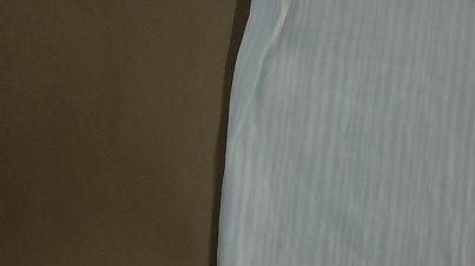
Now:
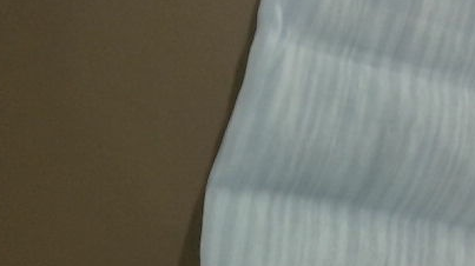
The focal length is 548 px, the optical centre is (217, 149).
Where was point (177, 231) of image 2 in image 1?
out of view
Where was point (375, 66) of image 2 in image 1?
out of view
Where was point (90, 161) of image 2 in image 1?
out of view
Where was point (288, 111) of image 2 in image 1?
out of view
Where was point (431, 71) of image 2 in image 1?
out of view
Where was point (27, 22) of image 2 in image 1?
out of view
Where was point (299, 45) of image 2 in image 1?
out of view
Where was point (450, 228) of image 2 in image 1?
out of view
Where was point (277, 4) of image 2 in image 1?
out of view
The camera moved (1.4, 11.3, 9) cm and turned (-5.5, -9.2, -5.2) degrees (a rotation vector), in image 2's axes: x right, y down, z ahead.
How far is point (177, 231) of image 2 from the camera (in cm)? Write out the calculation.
In image 1: out of view, so can't triangulate
Estimated depth ≈ 15.4 cm
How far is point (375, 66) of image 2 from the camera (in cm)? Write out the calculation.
In image 1: out of view, so can't triangulate
Estimated depth ≈ 15.4 cm
